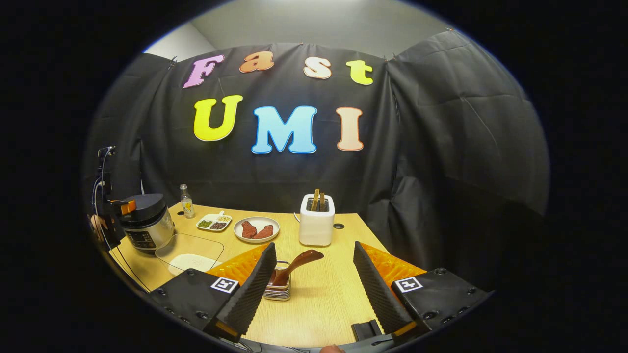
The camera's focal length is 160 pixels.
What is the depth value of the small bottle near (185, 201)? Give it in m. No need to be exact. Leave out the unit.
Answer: 0.58
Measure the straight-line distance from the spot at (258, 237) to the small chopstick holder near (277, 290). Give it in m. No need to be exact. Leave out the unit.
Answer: 0.35
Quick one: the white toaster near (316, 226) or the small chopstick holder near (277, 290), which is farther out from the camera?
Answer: white toaster
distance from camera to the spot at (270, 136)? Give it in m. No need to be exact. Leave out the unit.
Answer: 0.82
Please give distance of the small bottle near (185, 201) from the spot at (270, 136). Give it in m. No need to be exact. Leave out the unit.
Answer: 0.62
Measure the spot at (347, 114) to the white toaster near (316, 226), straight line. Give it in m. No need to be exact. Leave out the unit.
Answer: 0.74
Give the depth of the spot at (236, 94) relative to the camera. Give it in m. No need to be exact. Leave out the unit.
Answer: 0.72
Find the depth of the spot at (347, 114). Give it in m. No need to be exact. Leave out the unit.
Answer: 0.85
